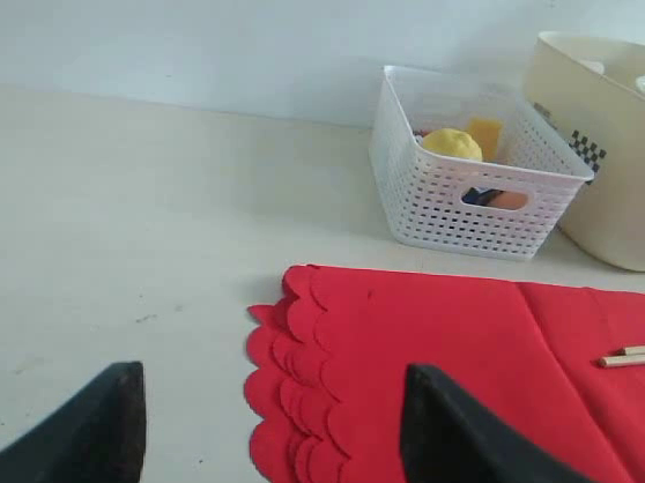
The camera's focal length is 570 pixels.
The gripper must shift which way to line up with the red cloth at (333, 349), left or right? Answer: right
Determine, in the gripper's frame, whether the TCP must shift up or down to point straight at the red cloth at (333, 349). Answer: down
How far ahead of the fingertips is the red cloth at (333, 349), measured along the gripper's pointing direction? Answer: 221 mm
